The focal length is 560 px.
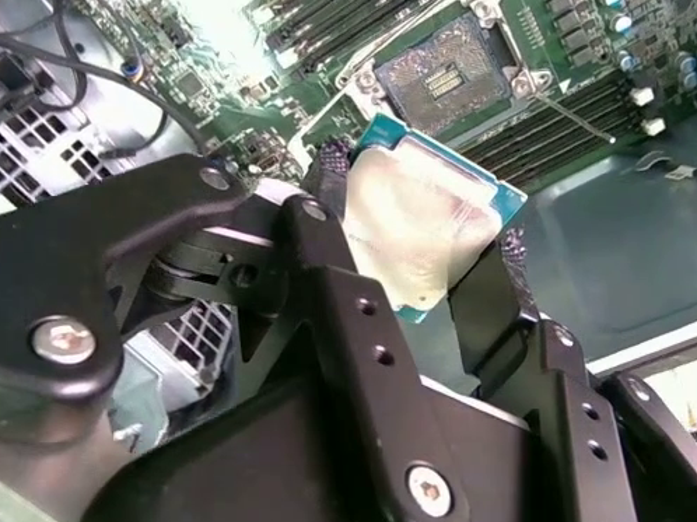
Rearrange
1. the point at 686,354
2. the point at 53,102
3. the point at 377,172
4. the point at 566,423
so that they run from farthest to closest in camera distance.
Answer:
the point at 53,102 → the point at 686,354 → the point at 377,172 → the point at 566,423

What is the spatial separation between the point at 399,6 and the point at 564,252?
0.15 m

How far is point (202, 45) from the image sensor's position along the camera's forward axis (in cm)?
30.1

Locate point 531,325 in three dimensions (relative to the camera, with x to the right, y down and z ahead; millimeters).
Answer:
(42, 15, 125)

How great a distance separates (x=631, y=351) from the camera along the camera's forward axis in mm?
211

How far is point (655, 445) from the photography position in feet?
0.32

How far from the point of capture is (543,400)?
97 mm

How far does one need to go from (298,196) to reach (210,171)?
18 millimetres

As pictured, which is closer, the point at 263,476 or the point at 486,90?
the point at 263,476

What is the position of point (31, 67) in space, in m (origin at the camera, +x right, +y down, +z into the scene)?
(-0.186, -0.114, 0.330)

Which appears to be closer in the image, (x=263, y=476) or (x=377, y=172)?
(x=263, y=476)

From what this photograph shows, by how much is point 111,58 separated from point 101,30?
0.02m

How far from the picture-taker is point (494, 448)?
83 mm

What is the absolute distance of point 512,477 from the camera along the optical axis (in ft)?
0.26

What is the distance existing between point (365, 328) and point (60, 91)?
329mm

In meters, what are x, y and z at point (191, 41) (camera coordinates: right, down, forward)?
(-0.084, -0.118, 0.300)

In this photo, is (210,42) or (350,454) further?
(210,42)

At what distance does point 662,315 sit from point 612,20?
15.4 cm

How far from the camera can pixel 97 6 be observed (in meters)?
0.29

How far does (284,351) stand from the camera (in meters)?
0.09

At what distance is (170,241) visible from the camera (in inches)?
3.61

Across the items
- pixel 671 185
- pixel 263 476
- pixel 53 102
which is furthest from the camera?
pixel 53 102
